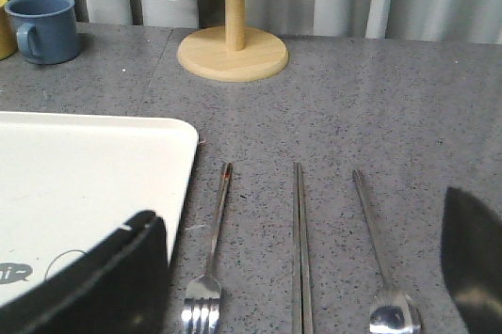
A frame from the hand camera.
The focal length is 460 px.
wrist-cam TCP alignment to the spoon = right 6.1 cm and down 17.4 cm
in-plane offset from the tool axis to the fork at pixel (200, 316) = left 6.9 cm and down 16.3 cm
Euclidean distance to the white plate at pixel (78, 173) from fingertips = 36.4 cm
end effector approach distance the spoon = 15.2 cm
gripper advance to level with the fork at pixel (200, 316) = 14.4 cm
